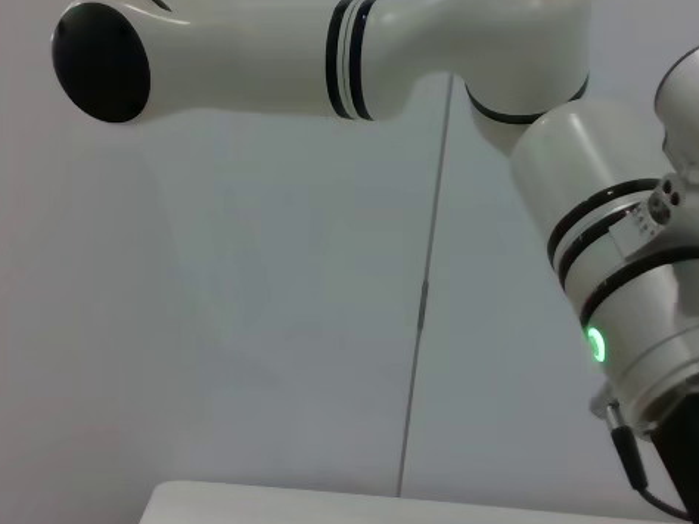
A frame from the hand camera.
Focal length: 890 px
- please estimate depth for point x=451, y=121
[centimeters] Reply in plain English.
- Point x=451, y=121 appears at a camera distance of 78.5 centimeters.
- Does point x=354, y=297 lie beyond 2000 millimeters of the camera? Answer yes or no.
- No.
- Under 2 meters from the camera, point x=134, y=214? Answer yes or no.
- Yes.
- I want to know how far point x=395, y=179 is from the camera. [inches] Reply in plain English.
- Along the camera's viewing axis, point x=395, y=179 is 30.8 inches out.
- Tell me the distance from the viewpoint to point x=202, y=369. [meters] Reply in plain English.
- In camera coordinates, point x=202, y=369 has a depth of 0.761 meters.
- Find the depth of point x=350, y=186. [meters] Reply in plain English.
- Point x=350, y=186 is at a depth of 0.778 meters.
